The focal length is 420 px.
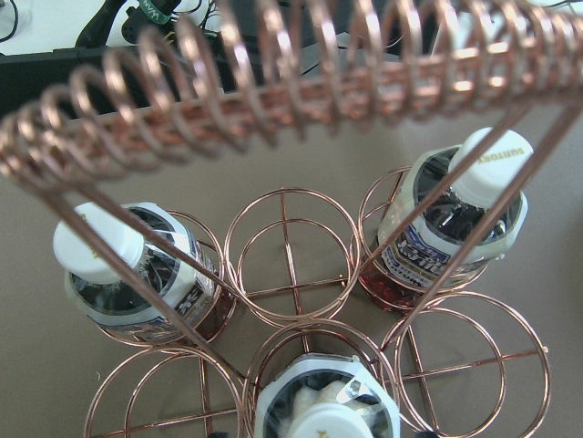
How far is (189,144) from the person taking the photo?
0.060 m

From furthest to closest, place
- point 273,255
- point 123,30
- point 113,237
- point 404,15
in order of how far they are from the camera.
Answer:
point 123,30, point 273,255, point 113,237, point 404,15

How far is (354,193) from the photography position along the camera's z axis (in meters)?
0.406

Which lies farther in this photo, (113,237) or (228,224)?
(228,224)

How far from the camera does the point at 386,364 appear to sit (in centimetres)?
24.0

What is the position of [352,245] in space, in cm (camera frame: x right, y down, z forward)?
(5.5, 2.1, 38.5)

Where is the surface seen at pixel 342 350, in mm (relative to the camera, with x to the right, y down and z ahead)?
(42, 108, 353)

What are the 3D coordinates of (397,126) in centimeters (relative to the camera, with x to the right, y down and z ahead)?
(10.8, -9.7, 43.3)

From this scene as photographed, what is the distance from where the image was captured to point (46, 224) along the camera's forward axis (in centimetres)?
40.2

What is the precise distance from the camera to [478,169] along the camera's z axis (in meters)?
0.171

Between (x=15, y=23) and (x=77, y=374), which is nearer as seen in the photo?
(x=77, y=374)

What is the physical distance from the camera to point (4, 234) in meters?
0.400

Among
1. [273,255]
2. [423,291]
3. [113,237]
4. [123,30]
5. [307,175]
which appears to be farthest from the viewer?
[123,30]

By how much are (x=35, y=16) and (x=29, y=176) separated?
29.75 inches

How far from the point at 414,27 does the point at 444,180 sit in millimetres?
77

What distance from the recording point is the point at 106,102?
48.0 centimetres

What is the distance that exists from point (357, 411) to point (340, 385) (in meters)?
0.012

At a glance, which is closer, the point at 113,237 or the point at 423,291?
the point at 113,237

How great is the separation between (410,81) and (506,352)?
1.165 feet

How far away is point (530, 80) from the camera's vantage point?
6.2 centimetres

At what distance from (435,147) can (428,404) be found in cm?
23.9

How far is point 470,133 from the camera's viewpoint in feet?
1.404

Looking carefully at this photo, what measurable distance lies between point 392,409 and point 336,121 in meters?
0.149
